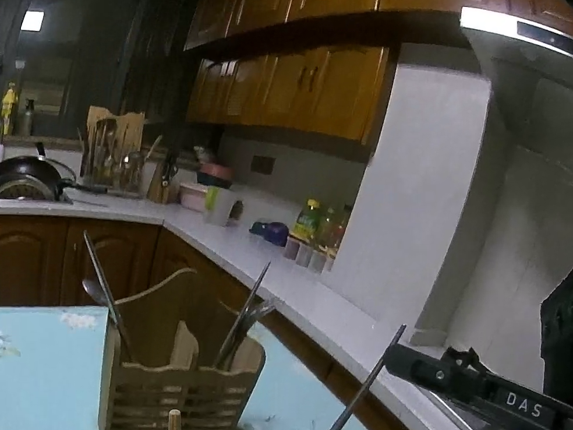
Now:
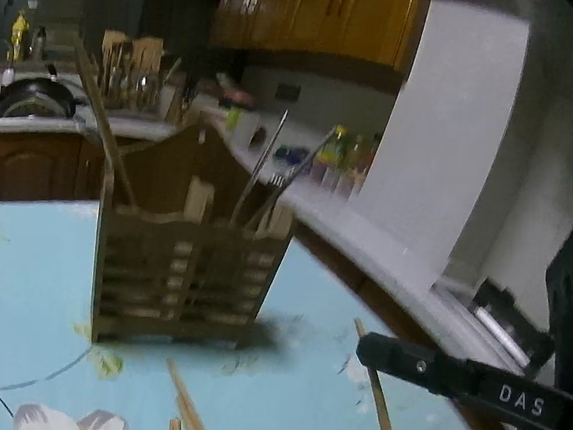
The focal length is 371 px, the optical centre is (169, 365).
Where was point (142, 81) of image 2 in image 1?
[125, 159]
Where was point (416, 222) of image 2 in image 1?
[384, 295]
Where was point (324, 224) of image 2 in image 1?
[297, 313]
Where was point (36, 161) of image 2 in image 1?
[27, 244]
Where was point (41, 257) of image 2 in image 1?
[50, 372]
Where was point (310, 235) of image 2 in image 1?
[284, 323]
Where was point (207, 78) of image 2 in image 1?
[186, 152]
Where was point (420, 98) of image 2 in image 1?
[387, 172]
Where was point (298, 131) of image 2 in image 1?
[273, 205]
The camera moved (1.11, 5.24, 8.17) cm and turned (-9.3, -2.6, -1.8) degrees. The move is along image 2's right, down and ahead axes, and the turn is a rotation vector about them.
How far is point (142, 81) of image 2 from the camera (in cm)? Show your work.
Match in image 1: (125, 159)
Lens distortion: too large to triangulate
Depth by eye ≈ 135.3 cm
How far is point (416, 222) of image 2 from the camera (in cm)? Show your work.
Match in image 1: (384, 295)
Lens distortion: too large to triangulate
Depth by eye ≈ 73.3 cm
